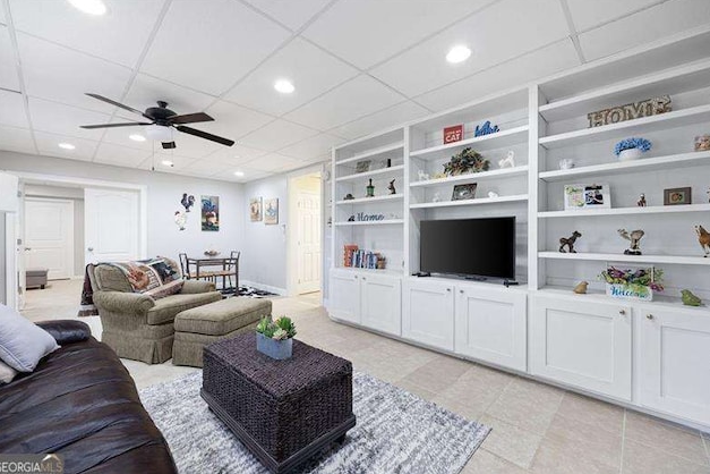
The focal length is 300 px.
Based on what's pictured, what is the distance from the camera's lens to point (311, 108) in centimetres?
310

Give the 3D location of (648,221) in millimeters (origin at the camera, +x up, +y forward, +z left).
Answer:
(119, 2325, -2266)

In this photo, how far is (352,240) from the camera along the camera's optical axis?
4621 mm

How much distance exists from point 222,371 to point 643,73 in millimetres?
3693

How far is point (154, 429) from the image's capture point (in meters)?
1.21

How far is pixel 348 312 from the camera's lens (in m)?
4.08

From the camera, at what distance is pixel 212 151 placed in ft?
15.1

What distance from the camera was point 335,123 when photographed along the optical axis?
11.5 ft

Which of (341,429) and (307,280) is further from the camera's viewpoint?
(307,280)

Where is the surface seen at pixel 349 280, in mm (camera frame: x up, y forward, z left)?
(-588, 4085, 76)

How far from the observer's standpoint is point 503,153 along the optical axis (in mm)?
3087

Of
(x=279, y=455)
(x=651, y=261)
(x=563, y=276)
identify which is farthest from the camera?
(x=563, y=276)

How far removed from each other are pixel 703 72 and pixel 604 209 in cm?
101

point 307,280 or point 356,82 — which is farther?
point 307,280

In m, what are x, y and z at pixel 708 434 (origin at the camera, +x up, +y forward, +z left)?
(-1.23, 1.87, -2.19)

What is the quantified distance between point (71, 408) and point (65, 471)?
413 mm

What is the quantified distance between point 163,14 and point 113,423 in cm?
213

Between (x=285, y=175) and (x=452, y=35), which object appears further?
(x=285, y=175)

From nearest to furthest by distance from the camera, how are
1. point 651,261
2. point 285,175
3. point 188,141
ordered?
point 651,261 < point 188,141 < point 285,175

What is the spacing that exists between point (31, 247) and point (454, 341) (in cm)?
1060

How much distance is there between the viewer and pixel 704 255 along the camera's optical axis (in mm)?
2087

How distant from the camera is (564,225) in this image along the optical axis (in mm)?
2716

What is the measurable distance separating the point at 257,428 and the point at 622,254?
2.82 metres
